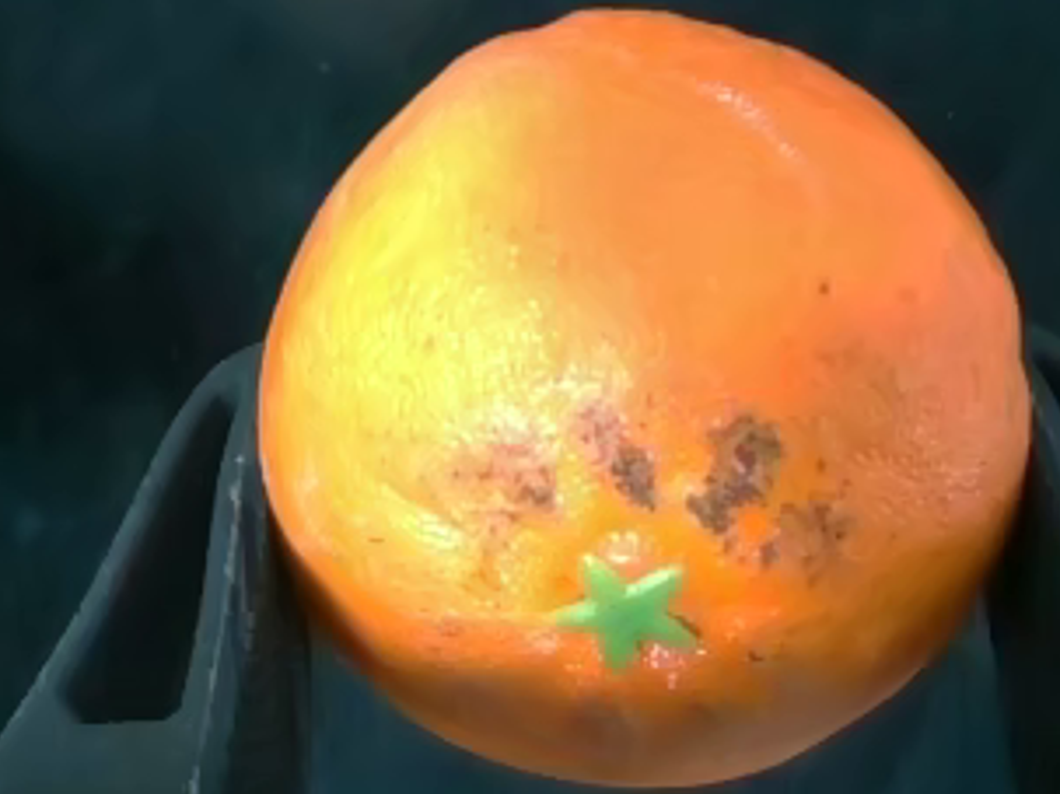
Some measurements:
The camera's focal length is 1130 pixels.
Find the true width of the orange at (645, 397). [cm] 6.2 cm
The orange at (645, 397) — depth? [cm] 7.8 cm
